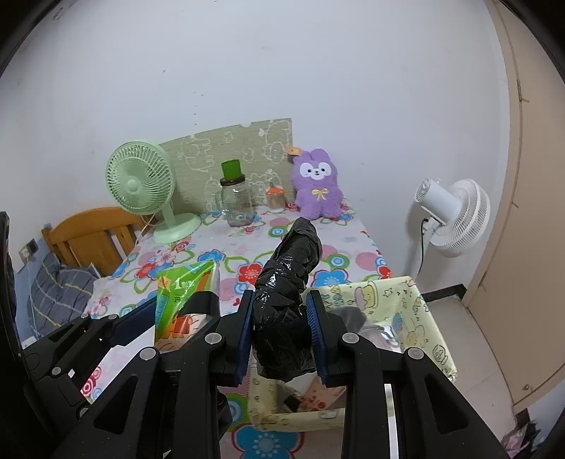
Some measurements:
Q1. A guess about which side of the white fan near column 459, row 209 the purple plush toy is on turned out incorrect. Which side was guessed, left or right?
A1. Right.

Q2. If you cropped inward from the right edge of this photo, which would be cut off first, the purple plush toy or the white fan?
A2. The white fan.

